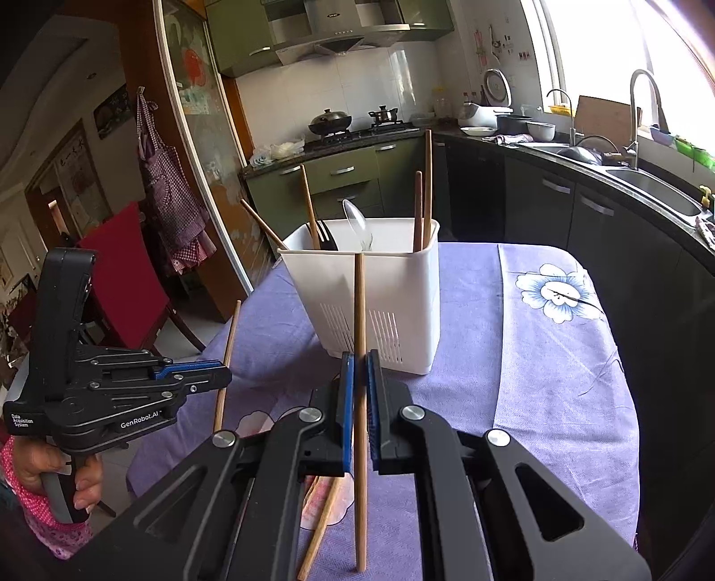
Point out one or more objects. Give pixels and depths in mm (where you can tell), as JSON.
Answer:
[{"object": "sink", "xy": [648, 188]}, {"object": "red chair", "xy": [121, 277], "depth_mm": 858}, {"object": "white slotted utensil holder", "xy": [380, 291], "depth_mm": 224}]

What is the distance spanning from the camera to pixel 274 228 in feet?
6.142

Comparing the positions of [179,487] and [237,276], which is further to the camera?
[237,276]

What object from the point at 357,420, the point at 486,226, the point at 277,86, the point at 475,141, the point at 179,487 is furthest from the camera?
the point at 277,86

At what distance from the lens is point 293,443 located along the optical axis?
0.208 ft

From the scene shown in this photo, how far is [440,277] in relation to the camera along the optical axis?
41.5 cm

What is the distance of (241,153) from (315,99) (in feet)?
2.470

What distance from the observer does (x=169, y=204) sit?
104.1 centimetres

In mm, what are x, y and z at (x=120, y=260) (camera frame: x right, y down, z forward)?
(-996, -145, 849)

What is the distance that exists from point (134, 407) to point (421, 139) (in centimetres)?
194.0

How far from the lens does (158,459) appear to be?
24.0 cm

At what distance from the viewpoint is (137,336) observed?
3.142 feet

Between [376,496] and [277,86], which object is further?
[277,86]

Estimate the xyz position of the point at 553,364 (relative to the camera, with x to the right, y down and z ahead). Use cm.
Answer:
(22.4, 7.8, 24.4)

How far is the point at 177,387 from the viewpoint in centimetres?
14.2

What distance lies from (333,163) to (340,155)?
0.223 ft

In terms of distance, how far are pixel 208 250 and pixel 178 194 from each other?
36.0cm

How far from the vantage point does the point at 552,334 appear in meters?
0.274
